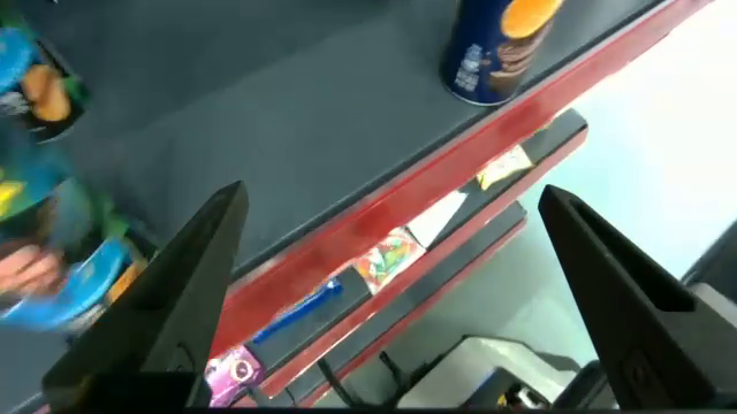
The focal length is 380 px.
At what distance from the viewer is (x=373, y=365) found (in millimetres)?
1054

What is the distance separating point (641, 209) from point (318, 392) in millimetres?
1278

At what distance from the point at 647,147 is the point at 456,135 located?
61.53 inches

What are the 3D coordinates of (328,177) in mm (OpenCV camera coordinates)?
(-28, -24, 267)

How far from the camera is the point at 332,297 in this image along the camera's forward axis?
2.121 ft

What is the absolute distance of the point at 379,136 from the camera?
0.28 metres

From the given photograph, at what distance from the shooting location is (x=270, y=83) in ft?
1.01

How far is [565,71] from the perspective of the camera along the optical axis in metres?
0.33

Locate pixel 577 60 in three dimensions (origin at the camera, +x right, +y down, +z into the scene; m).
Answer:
(0.183, -0.133, 0.328)

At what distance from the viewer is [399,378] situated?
0.99m

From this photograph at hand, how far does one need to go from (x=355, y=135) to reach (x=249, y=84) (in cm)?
10.0

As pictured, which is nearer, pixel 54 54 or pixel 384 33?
pixel 54 54

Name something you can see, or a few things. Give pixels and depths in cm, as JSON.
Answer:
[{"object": "blue can", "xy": [500, 46], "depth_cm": 26.4}]

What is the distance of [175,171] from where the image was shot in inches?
10.41

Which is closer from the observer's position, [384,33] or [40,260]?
[40,260]

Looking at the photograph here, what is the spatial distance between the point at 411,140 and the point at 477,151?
62mm

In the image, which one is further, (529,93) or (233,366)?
(233,366)

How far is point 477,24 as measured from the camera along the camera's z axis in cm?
26.1
